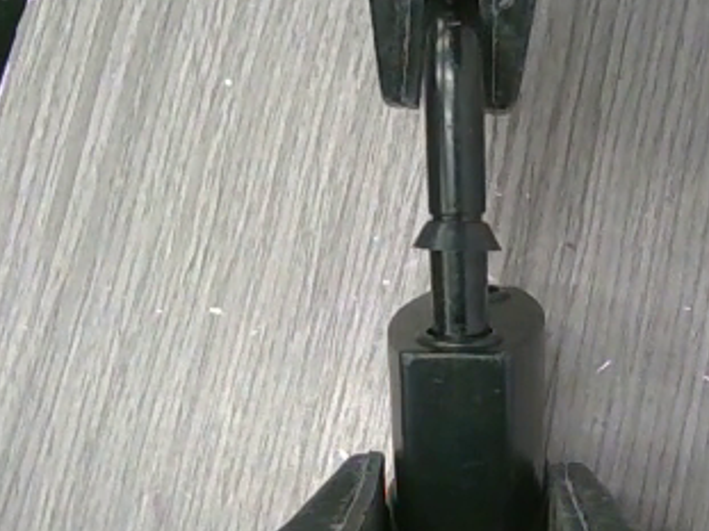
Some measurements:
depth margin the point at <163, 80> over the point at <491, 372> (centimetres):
10.4
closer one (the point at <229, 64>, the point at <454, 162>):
point at <454, 162>
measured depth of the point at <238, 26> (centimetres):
22.8
